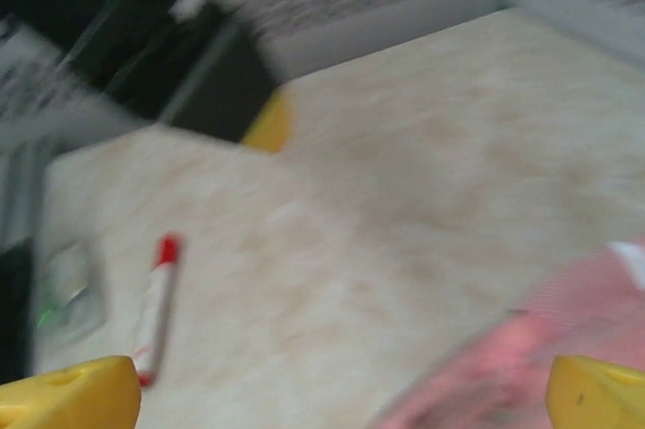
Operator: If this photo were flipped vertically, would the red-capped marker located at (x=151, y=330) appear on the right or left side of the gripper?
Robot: Left.
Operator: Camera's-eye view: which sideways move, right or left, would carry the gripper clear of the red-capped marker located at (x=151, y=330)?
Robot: Right.
